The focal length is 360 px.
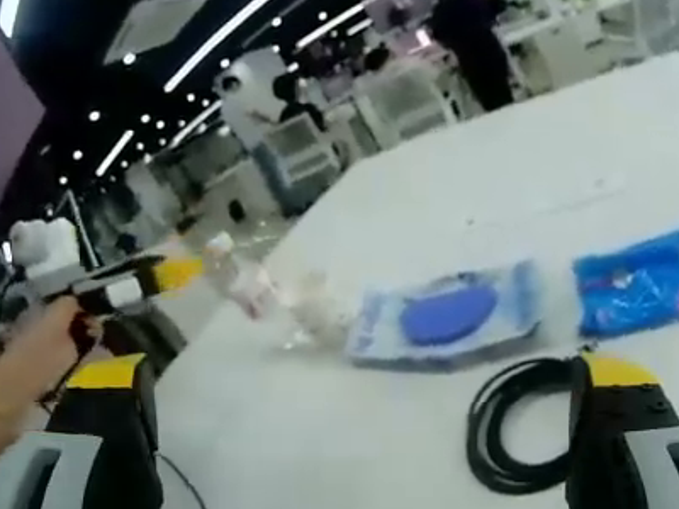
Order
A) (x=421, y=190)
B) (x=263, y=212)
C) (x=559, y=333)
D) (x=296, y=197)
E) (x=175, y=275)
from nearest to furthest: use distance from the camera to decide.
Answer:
(x=559, y=333) < (x=175, y=275) < (x=421, y=190) < (x=296, y=197) < (x=263, y=212)

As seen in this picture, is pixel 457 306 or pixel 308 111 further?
pixel 308 111

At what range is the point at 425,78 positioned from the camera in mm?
2239

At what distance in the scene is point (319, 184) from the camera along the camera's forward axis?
347.5 centimetres

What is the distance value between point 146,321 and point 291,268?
474 mm

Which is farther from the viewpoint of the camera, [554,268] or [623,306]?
[554,268]

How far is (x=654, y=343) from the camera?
19.7 centimetres

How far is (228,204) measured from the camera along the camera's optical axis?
5154 millimetres

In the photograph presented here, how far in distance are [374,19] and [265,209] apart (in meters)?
2.916

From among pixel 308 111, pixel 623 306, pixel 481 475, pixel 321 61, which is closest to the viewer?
pixel 481 475

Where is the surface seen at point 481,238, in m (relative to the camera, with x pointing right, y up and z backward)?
(0.191, 0.019, -0.461)

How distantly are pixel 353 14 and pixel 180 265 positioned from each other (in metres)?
5.700

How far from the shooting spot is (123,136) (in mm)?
4518

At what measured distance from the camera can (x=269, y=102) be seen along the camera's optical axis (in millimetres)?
3555

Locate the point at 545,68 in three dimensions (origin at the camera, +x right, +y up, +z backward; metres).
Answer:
(1.717, 1.497, -2.340)

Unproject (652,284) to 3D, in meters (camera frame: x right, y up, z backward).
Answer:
(0.260, -0.037, -0.218)

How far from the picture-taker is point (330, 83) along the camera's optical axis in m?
3.392

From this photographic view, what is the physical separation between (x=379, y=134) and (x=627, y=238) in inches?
142.84

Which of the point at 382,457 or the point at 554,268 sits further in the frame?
the point at 554,268

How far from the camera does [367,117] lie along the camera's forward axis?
3611 mm

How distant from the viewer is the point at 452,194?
621 millimetres

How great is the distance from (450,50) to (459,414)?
105.73 inches

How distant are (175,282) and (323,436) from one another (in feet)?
0.667
